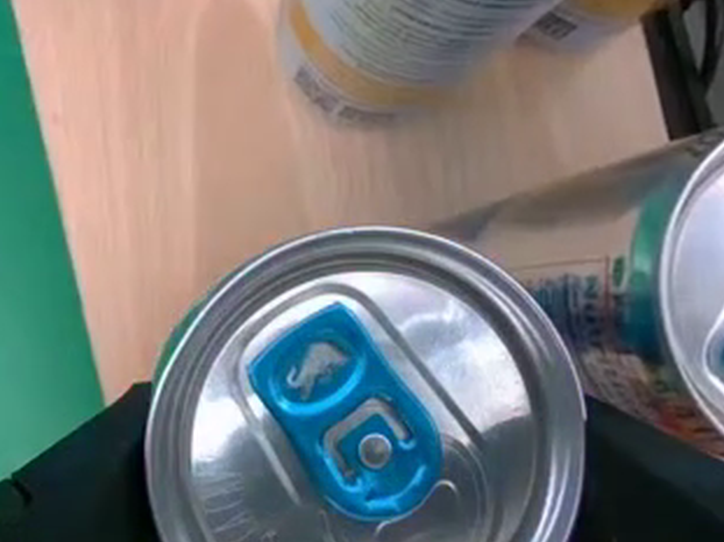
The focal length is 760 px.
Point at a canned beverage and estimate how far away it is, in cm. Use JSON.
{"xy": [366, 424], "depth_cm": 8.6}
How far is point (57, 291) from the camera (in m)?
0.26
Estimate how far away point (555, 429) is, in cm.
9.0
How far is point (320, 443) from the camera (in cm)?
8.4
